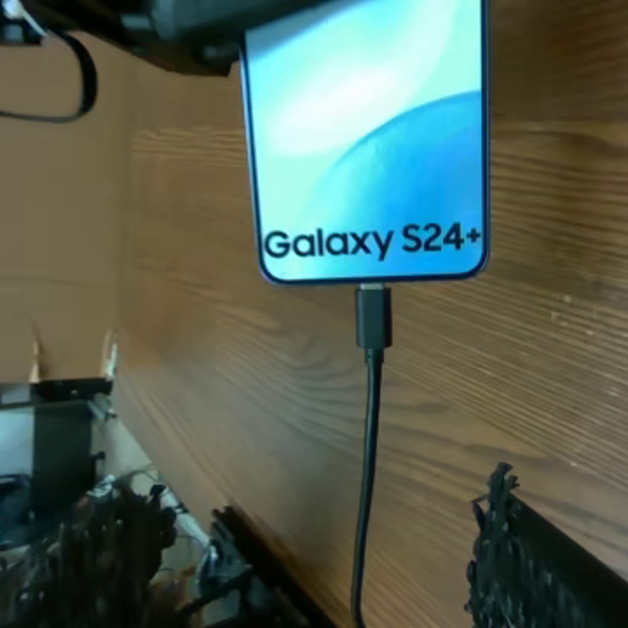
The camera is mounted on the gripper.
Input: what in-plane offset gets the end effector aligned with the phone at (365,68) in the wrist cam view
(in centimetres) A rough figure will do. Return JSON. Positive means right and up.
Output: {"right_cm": 1, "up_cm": 7}
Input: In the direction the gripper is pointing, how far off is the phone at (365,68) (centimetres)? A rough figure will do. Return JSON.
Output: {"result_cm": 11}
